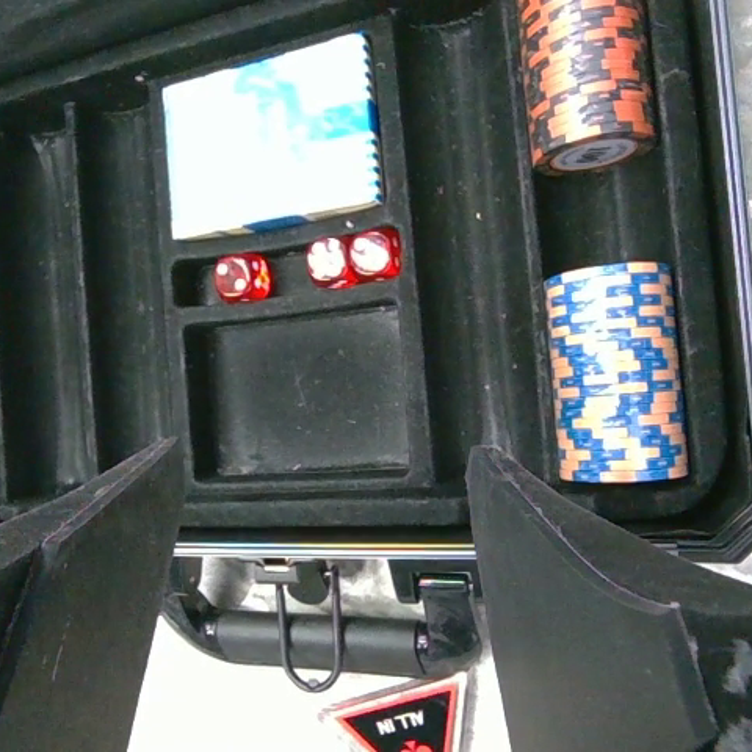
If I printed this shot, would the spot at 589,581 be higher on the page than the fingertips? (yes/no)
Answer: no
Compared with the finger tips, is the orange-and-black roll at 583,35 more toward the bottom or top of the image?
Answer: top
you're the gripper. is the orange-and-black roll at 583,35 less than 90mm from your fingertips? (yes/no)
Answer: no
